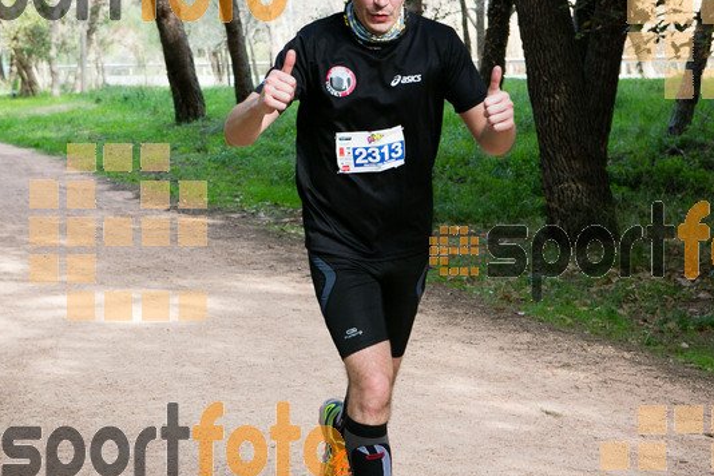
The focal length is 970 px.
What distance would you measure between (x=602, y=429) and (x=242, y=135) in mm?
3189

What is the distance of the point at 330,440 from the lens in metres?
4.41

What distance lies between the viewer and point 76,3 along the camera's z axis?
4456 centimetres

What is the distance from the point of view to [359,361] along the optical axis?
3.69 meters

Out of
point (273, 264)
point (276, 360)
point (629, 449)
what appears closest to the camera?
point (629, 449)

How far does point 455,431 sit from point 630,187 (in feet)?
26.6

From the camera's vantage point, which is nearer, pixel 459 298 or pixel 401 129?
pixel 401 129

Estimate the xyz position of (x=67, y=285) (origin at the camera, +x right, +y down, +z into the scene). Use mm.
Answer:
(-2743, 451, 9174)

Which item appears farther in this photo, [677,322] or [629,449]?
[677,322]

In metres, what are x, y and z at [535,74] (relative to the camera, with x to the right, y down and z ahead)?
(1.85, -1.69, 10.05)

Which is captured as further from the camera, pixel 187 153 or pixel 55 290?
pixel 187 153

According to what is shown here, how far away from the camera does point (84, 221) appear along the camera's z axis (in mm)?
12471

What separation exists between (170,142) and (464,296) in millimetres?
12858

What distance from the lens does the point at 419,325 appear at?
26.6ft

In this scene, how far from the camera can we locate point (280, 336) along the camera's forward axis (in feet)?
24.9

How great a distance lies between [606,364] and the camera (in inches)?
280

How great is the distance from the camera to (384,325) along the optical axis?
149 inches

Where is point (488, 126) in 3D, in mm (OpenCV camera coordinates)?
(509, -431, 3754)

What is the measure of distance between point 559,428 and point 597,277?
153 inches

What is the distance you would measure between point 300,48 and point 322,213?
2.07 feet

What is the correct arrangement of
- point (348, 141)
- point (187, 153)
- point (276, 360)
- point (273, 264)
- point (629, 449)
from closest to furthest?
1. point (348, 141)
2. point (629, 449)
3. point (276, 360)
4. point (273, 264)
5. point (187, 153)

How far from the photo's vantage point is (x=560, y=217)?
10228 millimetres

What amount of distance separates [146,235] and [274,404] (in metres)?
6.11
